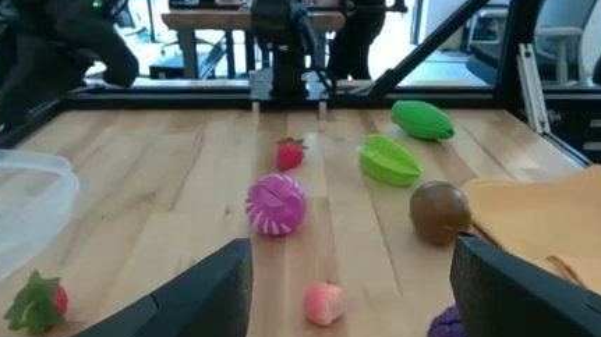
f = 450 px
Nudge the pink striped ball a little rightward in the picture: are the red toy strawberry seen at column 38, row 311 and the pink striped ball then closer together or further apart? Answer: further apart
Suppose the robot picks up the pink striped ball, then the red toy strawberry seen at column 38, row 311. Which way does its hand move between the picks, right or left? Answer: left
